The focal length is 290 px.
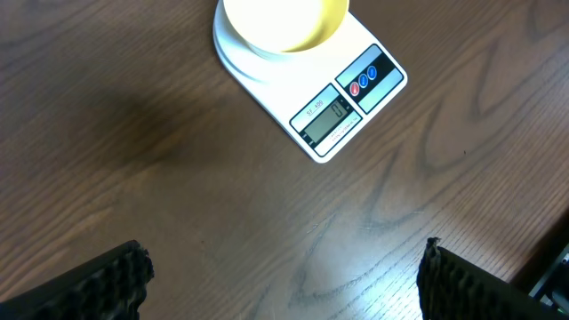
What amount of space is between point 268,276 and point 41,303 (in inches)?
10.90

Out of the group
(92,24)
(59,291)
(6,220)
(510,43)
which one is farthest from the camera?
(510,43)

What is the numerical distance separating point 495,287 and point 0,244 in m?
0.43

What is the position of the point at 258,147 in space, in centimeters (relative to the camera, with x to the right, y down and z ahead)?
(-3.3, -1.5, 33.4)

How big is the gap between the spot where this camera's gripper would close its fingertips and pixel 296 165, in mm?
240

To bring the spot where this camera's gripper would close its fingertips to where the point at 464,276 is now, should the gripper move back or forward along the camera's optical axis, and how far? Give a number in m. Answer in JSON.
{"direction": "back", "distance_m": 0.018}

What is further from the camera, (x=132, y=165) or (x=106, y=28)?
(x=106, y=28)

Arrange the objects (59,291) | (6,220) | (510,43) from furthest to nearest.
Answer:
(510,43) → (6,220) → (59,291)

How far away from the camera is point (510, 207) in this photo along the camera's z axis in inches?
13.33

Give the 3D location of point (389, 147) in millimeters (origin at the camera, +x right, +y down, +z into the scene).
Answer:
(122, -15, 342)

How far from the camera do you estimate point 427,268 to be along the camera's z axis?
0.10 meters

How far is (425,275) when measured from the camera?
0.10 metres

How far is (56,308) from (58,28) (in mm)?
408

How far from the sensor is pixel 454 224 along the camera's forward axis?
0.33 meters

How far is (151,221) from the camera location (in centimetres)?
31.7

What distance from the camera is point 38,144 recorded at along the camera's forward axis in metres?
0.32

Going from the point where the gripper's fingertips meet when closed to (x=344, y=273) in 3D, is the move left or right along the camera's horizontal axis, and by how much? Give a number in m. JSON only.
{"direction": "right", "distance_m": 0.065}

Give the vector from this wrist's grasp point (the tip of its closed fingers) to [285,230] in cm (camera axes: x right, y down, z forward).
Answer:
(0.0, 4.5, 22.8)

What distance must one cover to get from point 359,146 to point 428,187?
0.09m

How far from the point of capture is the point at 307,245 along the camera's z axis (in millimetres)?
322

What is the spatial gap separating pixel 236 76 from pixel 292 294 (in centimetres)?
24.8

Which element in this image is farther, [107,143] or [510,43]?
[510,43]

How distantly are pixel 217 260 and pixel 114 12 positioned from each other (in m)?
0.32

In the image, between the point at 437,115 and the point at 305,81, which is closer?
the point at 305,81

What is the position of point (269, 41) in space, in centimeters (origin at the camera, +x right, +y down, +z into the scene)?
(-1.8, -12.6, 30.6)

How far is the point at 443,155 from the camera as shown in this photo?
0.34 meters

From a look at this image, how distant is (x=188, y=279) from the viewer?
0.31 meters
